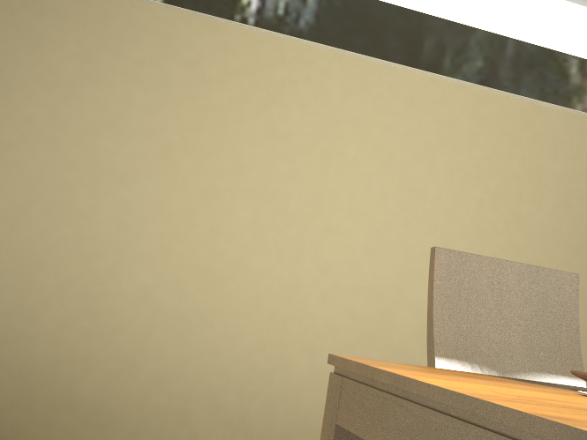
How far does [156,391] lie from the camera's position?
374 centimetres

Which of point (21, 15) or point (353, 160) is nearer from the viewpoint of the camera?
point (21, 15)

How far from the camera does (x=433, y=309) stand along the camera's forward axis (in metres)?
1.50

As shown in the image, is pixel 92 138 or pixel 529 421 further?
pixel 92 138

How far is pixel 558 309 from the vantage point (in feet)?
5.25

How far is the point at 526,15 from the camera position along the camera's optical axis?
4559mm

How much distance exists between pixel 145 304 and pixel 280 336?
2.24 feet

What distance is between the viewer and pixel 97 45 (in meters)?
3.79

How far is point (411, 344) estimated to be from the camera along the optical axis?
4.10 m

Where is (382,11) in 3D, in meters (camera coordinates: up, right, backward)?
(1.13, 0.49, -4.32)

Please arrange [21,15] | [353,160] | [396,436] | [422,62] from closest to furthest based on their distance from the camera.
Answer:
[396,436], [21,15], [353,160], [422,62]

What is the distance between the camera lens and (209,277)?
3.85 meters

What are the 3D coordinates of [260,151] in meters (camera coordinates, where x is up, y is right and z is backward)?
(0.34, -0.16, -3.96)

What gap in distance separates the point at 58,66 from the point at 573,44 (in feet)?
9.54

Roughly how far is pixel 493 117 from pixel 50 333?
2.57 metres

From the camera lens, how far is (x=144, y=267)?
3771 millimetres

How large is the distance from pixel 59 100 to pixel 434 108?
1.91 meters

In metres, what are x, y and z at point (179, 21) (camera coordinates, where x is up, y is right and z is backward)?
(0.96, -0.55, -3.90)

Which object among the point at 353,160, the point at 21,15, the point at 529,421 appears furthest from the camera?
the point at 353,160

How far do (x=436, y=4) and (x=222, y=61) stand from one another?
131cm

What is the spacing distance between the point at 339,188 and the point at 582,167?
1486 mm

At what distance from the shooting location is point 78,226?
146 inches

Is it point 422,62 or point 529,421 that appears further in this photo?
point 422,62
